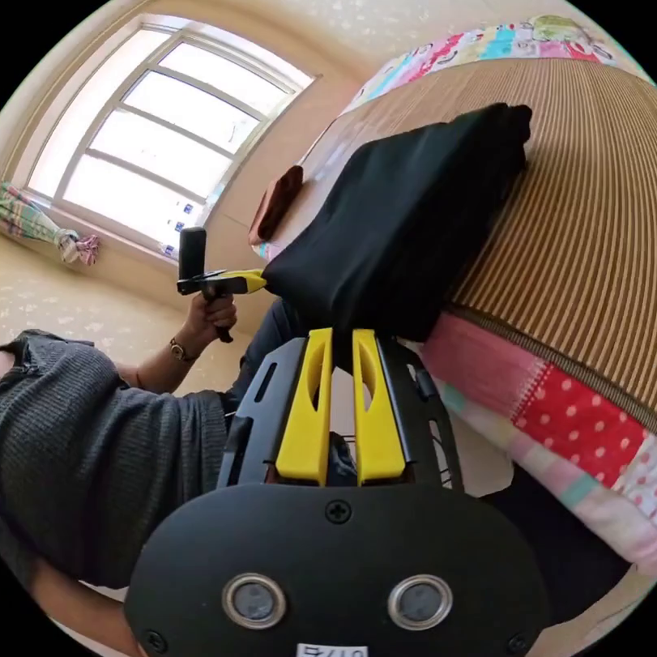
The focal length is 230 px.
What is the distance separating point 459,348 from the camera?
0.181m

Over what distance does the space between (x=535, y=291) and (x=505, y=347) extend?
5.3cm

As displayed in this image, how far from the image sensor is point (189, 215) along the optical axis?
133.6cm

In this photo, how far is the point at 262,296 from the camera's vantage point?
1.703 meters

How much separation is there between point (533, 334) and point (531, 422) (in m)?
0.067

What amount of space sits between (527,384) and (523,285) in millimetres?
80

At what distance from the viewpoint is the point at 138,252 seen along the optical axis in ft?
3.945

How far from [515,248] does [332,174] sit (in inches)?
23.99

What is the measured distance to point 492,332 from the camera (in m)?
0.157

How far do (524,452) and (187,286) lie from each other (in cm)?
47.3

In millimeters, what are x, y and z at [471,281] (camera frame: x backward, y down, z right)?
(-181, -44, 130)

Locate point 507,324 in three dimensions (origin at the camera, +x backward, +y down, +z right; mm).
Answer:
(-148, -5, 143)

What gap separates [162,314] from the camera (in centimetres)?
134.1

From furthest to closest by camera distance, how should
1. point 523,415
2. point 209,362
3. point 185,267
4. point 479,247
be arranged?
point 209,362 > point 185,267 > point 479,247 > point 523,415

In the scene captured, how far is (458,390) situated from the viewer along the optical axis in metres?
0.184

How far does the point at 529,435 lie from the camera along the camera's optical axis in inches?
4.66

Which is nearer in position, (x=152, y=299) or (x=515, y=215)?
(x=515, y=215)

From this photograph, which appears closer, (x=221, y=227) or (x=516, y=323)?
(x=516, y=323)

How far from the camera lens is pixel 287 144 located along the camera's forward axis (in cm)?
126.2

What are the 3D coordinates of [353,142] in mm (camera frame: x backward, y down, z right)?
(-590, -602, 75)

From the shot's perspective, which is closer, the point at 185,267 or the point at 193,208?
the point at 185,267

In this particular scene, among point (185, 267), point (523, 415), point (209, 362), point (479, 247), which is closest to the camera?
point (523, 415)

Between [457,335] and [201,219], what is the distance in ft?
5.660
